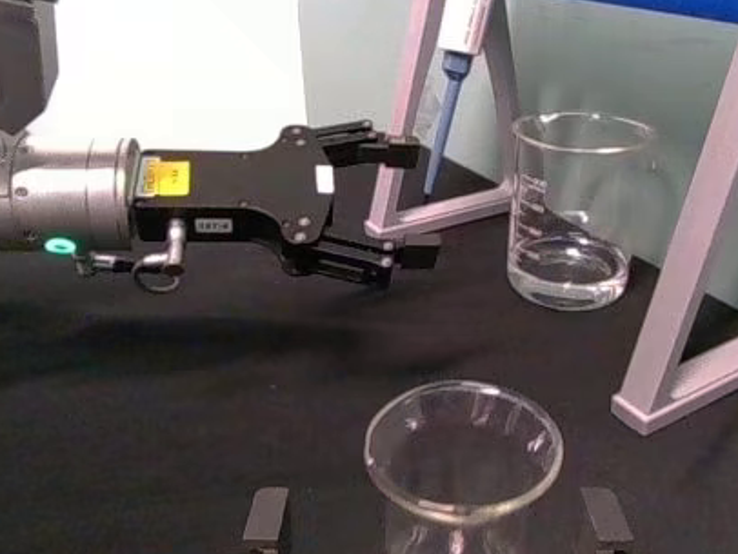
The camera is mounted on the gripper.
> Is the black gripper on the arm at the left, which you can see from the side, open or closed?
It is open.
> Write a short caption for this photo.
Robot gripper near lab glassware
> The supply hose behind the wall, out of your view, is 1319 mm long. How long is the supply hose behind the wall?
The supply hose behind the wall is 1319 mm long.
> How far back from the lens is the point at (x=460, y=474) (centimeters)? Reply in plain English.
18.9 centimetres or so.
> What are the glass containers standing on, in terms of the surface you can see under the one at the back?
The glass beaker at the back is standing on a black surface.
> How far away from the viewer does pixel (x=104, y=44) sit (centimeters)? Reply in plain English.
About 99.0 centimetres from the camera.
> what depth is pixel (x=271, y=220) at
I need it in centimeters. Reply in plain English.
Looks like 35.1 centimetres.
